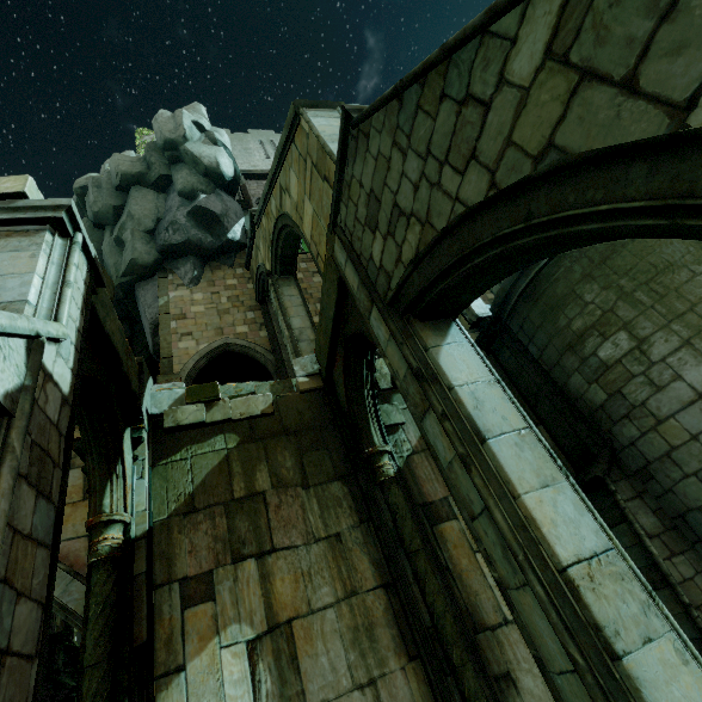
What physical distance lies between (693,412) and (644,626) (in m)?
4.69

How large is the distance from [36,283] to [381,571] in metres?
5.58

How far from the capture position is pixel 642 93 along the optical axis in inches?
65.7

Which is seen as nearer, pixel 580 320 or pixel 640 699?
pixel 640 699

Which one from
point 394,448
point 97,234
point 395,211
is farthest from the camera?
point 97,234

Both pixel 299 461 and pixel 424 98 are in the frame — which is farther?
pixel 299 461

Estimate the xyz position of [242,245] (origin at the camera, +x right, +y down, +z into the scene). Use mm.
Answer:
(-5431, -5294, 19105)

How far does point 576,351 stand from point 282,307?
7461 mm

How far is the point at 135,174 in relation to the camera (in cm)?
1919

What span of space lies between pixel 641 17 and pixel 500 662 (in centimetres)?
670

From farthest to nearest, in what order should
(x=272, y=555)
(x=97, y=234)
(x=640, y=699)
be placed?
(x=97, y=234), (x=272, y=555), (x=640, y=699)

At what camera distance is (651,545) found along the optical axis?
19.0 feet

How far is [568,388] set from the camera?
7637mm

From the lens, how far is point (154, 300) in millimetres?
16952

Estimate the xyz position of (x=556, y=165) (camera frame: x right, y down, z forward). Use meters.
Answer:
(1.13, -1.02, 2.12)

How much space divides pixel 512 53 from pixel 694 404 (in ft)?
19.7

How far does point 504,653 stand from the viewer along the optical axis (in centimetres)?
525

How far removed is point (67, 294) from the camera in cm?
344

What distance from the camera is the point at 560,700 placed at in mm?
2610

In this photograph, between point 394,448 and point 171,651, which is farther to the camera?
point 394,448

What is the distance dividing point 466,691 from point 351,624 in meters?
1.55

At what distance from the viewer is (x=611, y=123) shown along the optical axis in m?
1.81

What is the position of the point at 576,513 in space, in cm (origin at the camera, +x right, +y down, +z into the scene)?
(170, 123, 291)
